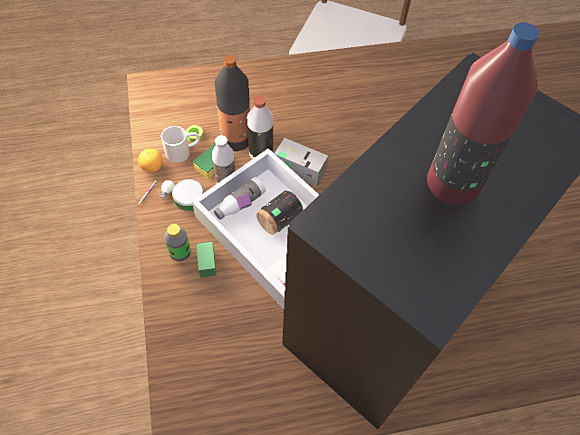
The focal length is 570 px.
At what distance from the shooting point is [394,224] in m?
0.892

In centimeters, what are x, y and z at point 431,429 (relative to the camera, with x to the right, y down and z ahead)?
(53.3, 79.5, 215.5)

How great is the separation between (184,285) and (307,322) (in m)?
0.434

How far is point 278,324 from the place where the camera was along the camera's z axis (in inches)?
54.55

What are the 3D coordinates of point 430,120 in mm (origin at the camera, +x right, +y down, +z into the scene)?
(245, -170, 1004)

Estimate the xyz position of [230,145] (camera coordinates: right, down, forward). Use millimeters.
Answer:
(-169, -205, 1632)

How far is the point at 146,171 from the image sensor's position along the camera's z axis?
5.270 ft

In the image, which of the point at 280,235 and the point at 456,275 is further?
the point at 280,235

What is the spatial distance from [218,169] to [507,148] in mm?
768

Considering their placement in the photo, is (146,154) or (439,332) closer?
(439,332)

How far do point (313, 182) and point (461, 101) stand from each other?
83.7cm

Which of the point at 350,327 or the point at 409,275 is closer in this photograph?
the point at 409,275

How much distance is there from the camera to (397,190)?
0.925 meters

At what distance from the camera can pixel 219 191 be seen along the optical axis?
1512 millimetres

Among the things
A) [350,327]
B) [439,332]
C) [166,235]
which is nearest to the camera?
[439,332]

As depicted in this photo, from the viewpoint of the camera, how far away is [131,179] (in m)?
2.697

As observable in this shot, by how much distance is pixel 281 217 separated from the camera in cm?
145.8

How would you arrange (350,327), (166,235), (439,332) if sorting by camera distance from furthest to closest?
(166,235), (350,327), (439,332)

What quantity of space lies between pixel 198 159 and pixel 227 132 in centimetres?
10.9

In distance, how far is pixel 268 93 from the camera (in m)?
1.769

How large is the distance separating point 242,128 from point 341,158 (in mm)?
297

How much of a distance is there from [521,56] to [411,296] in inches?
13.94

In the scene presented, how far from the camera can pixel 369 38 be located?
257.1 cm
